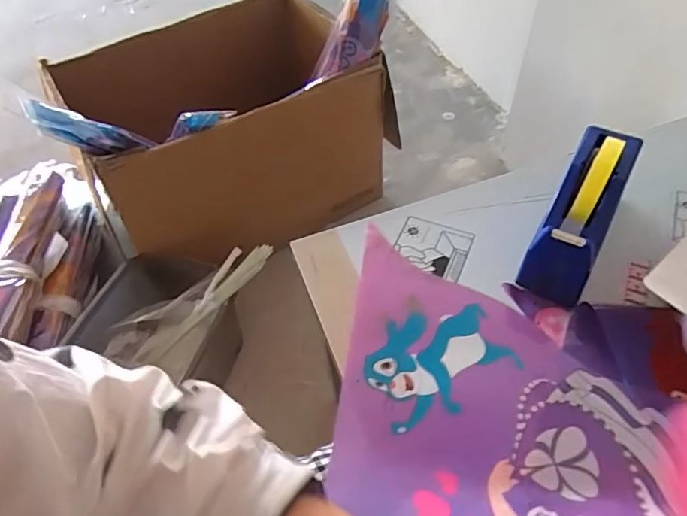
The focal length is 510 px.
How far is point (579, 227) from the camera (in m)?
0.53
